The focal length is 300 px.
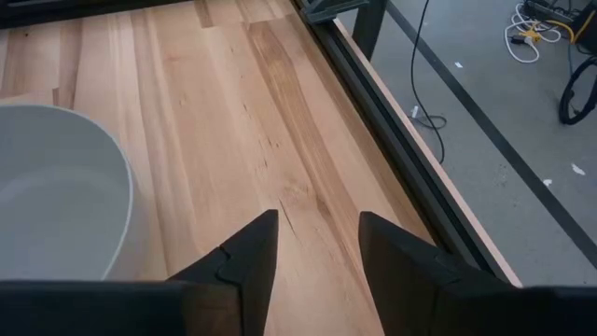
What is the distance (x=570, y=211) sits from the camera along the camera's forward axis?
43.70 inches

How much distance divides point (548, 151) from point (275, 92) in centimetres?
143.7

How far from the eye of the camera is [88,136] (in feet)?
0.647

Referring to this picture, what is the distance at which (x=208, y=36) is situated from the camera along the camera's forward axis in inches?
12.89

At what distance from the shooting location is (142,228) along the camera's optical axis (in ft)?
0.576

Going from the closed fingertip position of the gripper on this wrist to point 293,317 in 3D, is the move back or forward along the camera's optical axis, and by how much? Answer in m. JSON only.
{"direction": "forward", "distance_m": 0.089}

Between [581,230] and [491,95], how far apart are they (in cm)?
66.2

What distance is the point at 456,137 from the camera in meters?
1.262

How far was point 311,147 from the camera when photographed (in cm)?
26.3

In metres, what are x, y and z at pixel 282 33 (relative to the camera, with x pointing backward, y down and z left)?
(-0.339, -0.153, 0.017)

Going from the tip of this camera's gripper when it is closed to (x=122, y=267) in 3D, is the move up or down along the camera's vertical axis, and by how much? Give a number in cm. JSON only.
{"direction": "down", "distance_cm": 3.1}

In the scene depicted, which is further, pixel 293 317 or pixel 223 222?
pixel 223 222

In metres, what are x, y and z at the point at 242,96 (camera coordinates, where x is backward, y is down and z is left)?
(-0.286, -0.069, 0.052)

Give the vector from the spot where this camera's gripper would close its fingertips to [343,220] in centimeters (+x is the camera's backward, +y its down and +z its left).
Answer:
(-12.5, 2.1, -2.6)

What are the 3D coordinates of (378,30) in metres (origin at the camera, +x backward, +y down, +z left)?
(-0.361, -0.167, -0.098)

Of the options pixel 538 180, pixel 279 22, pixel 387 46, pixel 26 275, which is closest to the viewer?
pixel 26 275

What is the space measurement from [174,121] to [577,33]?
7.056 ft

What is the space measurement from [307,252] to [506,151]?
1.337m

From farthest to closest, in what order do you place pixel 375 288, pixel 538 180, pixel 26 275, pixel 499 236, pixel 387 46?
pixel 387 46 > pixel 538 180 > pixel 499 236 > pixel 26 275 > pixel 375 288

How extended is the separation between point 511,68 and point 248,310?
1.895 meters

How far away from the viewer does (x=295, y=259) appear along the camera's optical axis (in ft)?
0.712

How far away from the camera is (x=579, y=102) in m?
1.397

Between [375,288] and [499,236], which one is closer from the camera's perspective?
[375,288]

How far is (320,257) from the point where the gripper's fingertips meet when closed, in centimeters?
11.9

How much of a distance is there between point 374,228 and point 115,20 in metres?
0.377

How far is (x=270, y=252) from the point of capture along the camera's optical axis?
0.283ft

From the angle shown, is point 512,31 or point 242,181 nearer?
point 242,181
